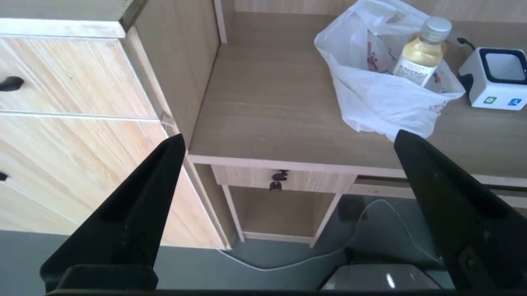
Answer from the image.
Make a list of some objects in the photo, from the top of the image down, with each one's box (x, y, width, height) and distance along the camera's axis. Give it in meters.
1. white plastic bag: [315, 0, 149, 141]; 0.613 m
2. light wooden cabinet: [0, 0, 235, 249]; 0.336 m
3. yellow drink bottle: [393, 17, 59, 69]; 0.433 m

